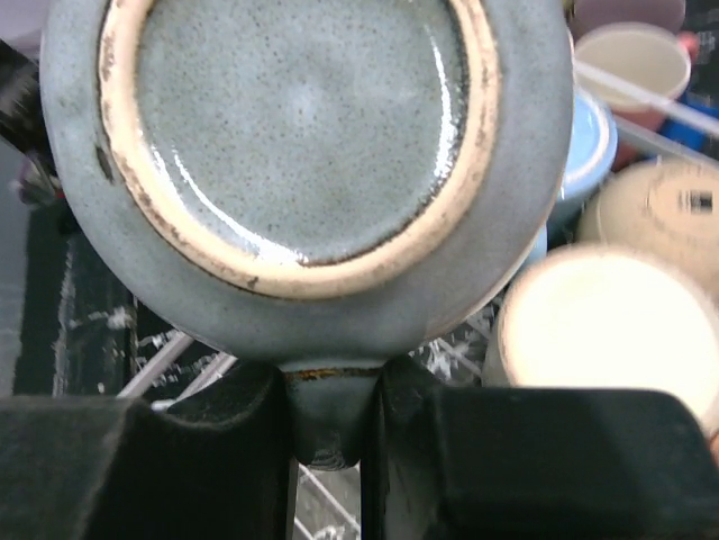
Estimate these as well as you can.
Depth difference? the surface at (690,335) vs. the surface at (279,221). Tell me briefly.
11.7 cm, approximately.
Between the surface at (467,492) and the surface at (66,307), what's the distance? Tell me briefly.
My estimate is 53.4 cm.
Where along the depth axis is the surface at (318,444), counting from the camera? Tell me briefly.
It's about 9.7 cm away.
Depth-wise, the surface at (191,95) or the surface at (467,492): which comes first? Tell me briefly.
It looks like the surface at (467,492) is nearer.
